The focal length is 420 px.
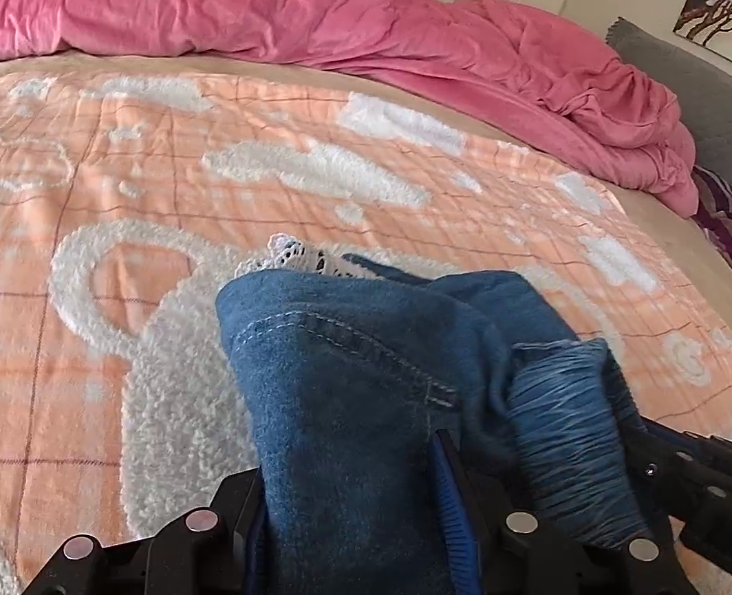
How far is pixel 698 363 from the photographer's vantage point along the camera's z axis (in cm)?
31.3

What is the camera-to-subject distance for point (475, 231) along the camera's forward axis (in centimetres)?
32.8

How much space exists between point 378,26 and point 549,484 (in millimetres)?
709

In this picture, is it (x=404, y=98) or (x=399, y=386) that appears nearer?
(x=399, y=386)

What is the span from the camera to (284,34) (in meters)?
0.571

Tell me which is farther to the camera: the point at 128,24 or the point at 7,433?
the point at 128,24

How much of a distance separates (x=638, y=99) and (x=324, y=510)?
1006 mm

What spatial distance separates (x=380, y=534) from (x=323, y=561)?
17 mm

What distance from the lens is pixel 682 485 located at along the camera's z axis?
0.313ft

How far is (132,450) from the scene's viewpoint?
129 millimetres

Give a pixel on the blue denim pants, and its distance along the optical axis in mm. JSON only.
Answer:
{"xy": [352, 435], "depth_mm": 96}

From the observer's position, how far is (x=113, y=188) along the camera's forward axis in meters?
0.234

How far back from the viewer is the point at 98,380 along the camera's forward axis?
143 millimetres

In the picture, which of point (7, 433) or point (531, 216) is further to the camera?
point (531, 216)

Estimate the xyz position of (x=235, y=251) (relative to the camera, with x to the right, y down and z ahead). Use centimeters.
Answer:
(-7.2, -2.6, 22.6)

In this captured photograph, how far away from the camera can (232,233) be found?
23.8 cm

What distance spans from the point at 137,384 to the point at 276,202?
6.37 inches

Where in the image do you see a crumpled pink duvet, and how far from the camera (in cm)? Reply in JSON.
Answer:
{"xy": [297, 15], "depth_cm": 56.4}

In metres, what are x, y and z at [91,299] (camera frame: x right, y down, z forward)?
(-0.128, -0.002, 0.168)
